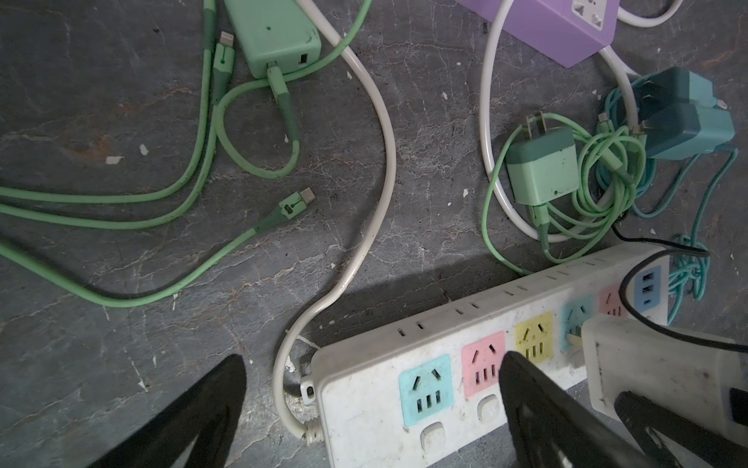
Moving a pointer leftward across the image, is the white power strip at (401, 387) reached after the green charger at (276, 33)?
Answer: no
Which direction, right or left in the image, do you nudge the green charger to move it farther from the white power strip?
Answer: left
